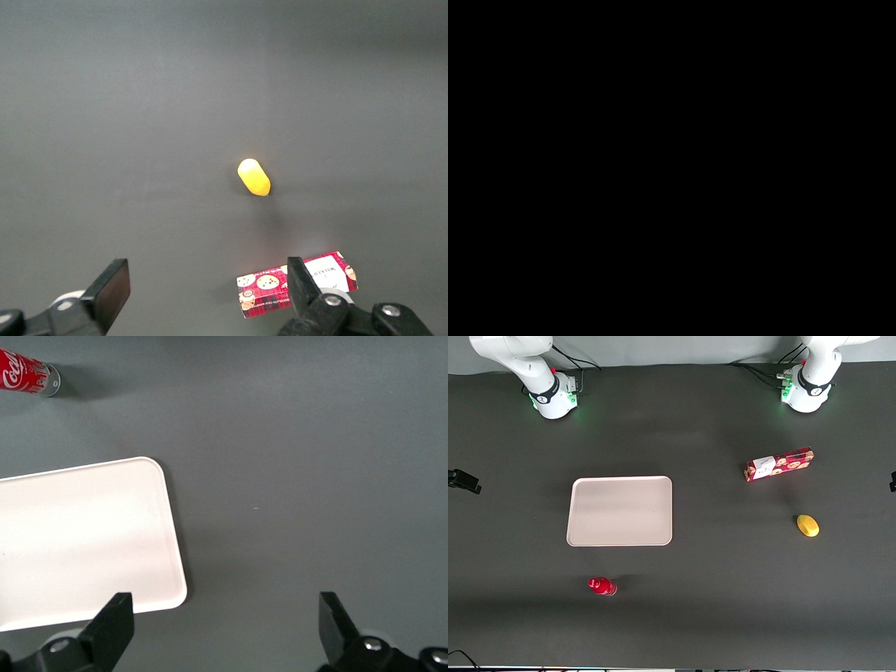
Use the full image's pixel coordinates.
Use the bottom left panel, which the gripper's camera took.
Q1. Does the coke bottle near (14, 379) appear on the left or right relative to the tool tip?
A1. left

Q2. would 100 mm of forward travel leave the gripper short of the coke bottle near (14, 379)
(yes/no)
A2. yes

